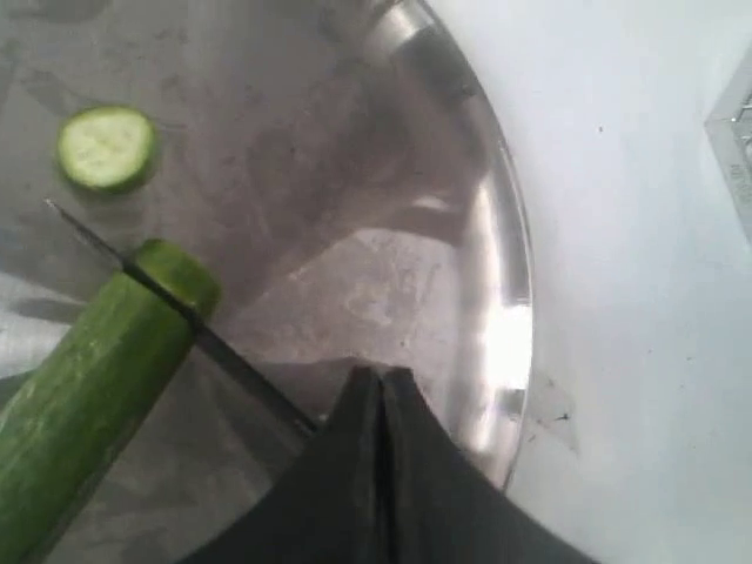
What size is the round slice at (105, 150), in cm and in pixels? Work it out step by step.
Physical size ≈ 2.2 cm
Endpoints: (105, 106), (105, 190)
Size in pixels = 190 - 106 = 84 px
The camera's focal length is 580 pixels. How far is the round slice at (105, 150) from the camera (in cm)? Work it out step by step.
Distance = focal length · physical size / size in pixels = 580 · 2.2 / 84 = 15.2 cm
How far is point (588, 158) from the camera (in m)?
0.282
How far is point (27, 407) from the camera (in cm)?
12.7
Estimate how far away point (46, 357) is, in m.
0.133
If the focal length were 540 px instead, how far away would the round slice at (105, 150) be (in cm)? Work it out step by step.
Distance = focal length · physical size / size in pixels = 540 · 2.2 / 84 = 14.1 cm
